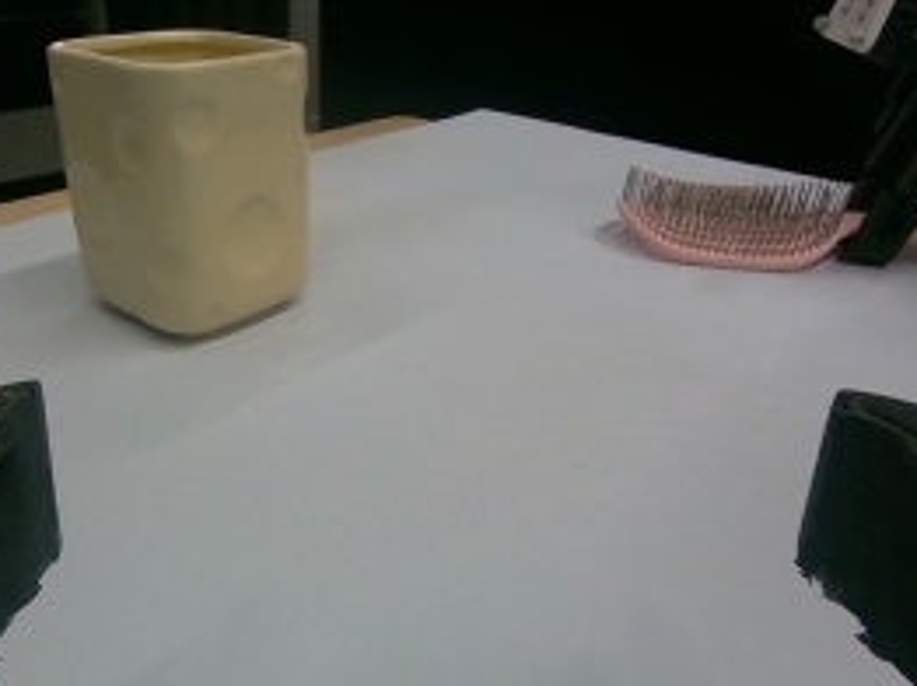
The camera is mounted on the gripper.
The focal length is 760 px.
Of right or left, which half of the picture lacks the cup at <183, 176>?
Right.
Is the strip of image to the left of the cup at <183, 176> wider than the strip to its right?
No.
Suppose the right side of the image were blacked out. Would the hairbrush at <722, 222> be hidden?
Yes.
